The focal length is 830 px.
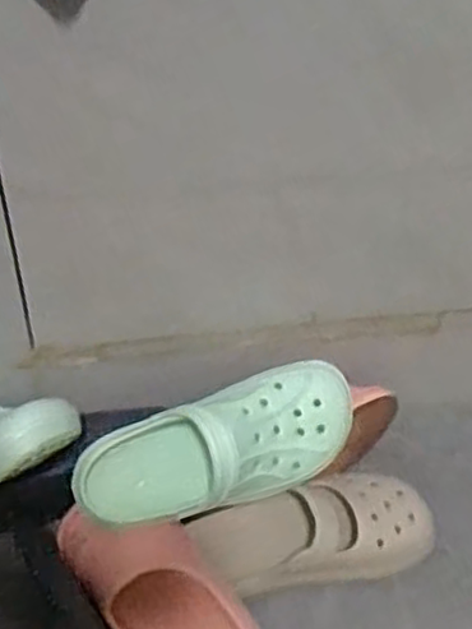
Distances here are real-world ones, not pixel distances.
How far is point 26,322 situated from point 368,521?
1.185 ft

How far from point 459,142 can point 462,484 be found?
0.395 m

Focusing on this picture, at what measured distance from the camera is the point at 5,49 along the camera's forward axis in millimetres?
527

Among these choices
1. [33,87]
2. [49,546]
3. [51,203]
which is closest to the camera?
[33,87]

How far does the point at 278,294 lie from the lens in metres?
0.756

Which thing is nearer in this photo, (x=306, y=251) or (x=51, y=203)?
(x=51, y=203)

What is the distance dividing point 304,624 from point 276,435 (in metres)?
0.194

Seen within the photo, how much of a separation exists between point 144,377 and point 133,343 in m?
0.044

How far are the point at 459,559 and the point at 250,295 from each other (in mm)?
340

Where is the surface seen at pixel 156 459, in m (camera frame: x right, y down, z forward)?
(-0.070, 0.127, 0.730)

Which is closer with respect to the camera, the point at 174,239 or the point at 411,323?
the point at 174,239

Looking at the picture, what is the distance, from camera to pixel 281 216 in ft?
2.258

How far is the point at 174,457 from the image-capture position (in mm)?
728

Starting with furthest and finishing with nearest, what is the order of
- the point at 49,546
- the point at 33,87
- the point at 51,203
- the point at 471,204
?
the point at 49,546 > the point at 471,204 > the point at 51,203 > the point at 33,87

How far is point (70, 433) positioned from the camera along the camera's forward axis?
2.254 ft

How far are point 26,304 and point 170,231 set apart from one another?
0.466 ft

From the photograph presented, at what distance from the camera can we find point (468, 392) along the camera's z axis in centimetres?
91.6

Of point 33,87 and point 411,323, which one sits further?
point 411,323

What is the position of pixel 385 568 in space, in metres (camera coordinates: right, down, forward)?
(0.141, 0.239, 0.783)

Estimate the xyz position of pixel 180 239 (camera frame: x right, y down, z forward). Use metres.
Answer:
(-0.046, -0.063, 0.691)

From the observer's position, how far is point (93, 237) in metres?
0.672

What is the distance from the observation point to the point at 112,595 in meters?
0.715

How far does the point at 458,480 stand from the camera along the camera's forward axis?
0.886 metres
